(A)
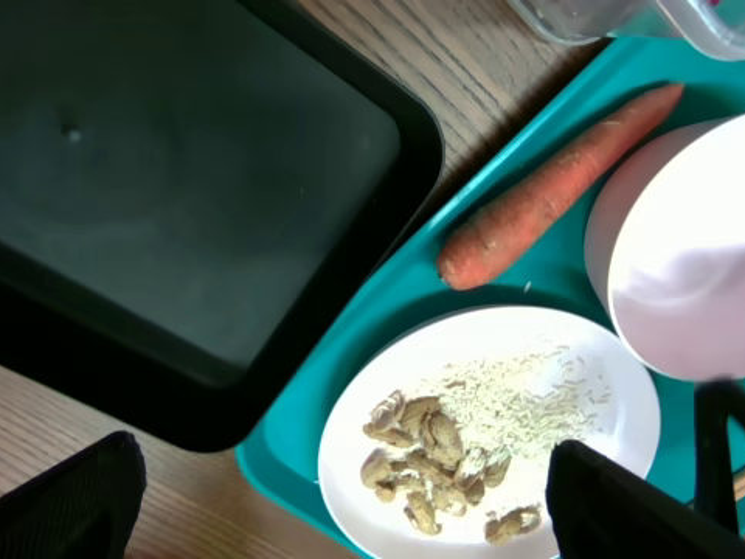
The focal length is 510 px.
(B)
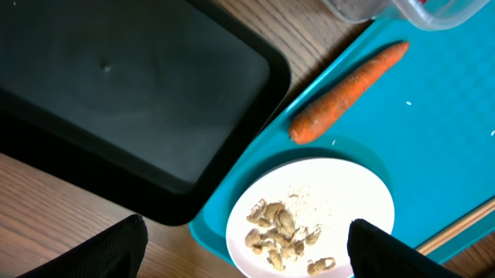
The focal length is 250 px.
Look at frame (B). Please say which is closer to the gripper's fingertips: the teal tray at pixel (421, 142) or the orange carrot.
The orange carrot.
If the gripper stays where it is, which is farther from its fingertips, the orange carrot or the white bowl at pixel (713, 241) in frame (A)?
The white bowl.
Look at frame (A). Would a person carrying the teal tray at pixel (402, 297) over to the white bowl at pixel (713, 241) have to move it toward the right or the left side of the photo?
Right.
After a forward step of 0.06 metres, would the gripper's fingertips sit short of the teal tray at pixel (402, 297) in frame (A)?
Yes.
